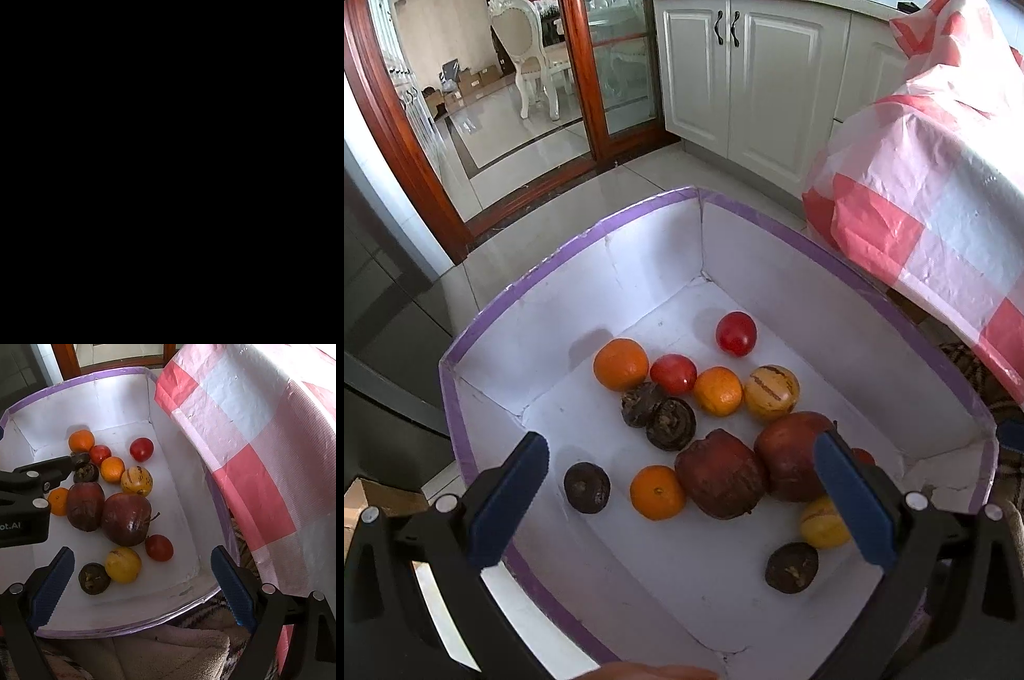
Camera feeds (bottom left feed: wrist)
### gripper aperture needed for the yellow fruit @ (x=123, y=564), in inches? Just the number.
1.7

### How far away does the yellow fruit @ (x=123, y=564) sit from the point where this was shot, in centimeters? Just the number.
21.6

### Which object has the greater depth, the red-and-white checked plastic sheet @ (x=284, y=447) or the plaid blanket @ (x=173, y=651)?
plaid blanket

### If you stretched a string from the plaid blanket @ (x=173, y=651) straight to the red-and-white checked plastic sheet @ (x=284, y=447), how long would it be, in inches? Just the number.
7.7

